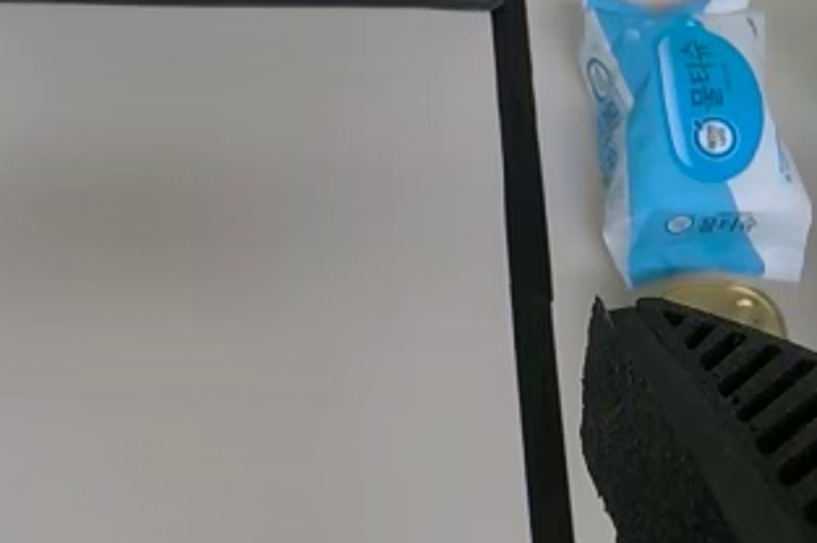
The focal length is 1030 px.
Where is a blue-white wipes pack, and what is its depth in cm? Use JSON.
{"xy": [708, 199], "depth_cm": 44.5}
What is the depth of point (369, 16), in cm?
54.1
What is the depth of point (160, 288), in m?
0.473
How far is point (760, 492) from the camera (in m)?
0.081
